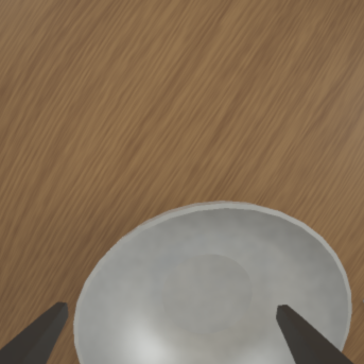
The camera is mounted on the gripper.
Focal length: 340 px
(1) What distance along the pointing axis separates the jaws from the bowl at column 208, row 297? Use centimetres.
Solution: 17.0 cm
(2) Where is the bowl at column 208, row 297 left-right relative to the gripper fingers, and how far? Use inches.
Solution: 1.2 in right
